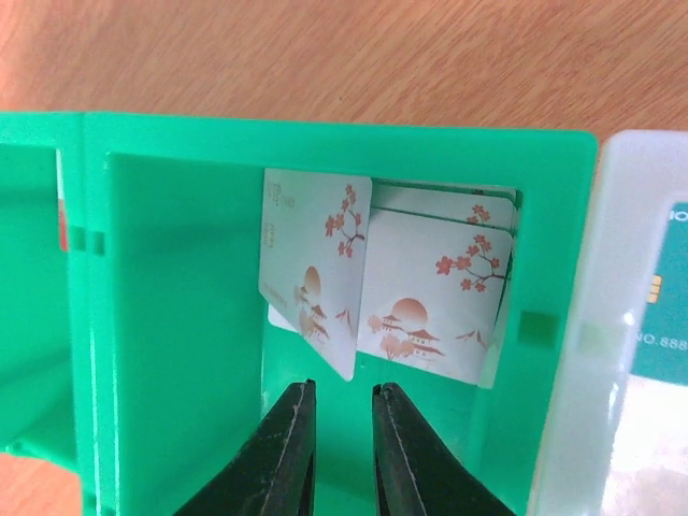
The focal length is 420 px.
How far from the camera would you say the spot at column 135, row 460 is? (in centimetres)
around 13.2 centimetres
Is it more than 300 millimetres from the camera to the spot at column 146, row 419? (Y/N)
N
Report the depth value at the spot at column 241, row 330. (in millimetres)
around 174 millimetres
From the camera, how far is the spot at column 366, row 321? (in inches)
around 6.1 inches
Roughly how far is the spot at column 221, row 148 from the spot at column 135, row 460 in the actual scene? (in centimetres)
around 10.4 centimetres
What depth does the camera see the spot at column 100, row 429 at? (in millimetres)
around 128 millimetres
